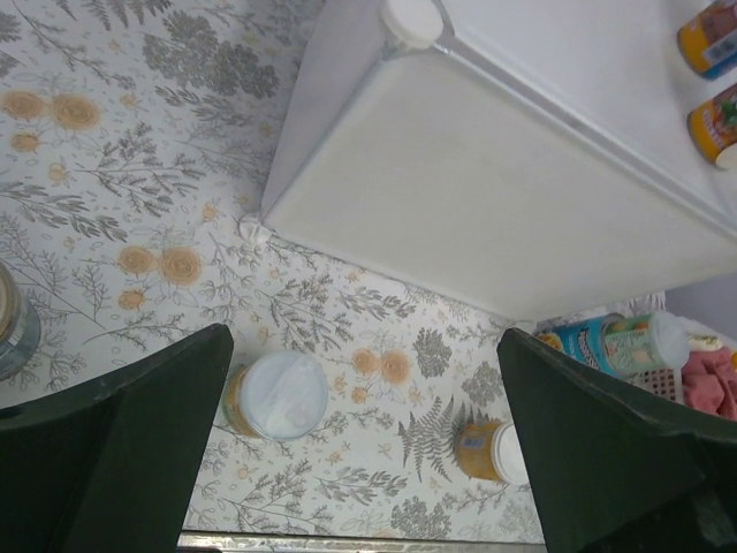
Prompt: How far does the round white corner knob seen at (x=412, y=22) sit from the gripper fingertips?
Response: around 17.0 cm

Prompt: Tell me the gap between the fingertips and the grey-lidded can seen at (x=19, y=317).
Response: around 27.8 cm

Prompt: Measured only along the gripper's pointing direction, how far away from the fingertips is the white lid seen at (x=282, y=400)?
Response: around 8.1 cm

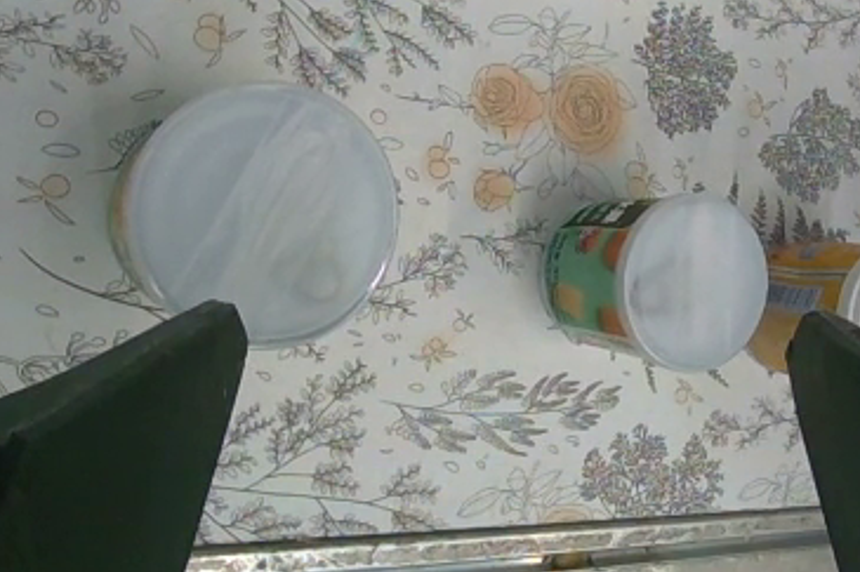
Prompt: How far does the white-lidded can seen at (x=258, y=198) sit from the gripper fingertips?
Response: around 12.6 cm

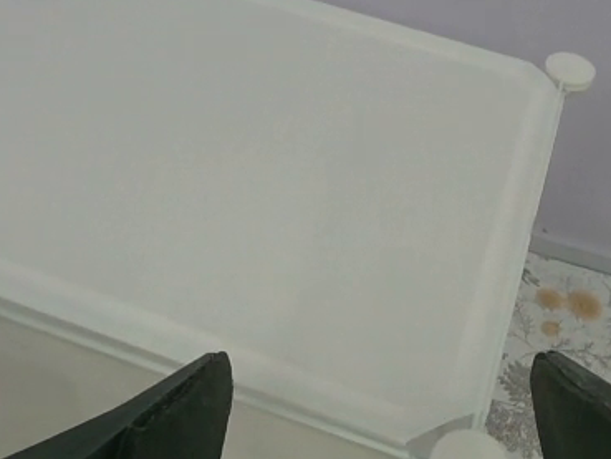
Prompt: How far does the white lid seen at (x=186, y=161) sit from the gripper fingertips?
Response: around 24.6 cm

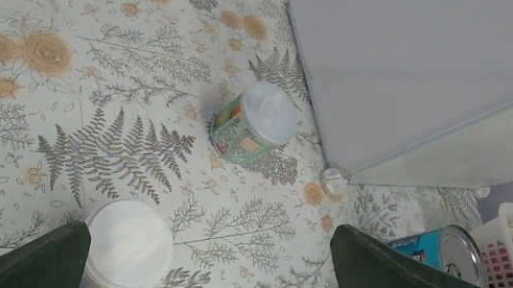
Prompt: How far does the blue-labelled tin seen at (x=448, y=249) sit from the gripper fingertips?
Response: around 37.5 cm

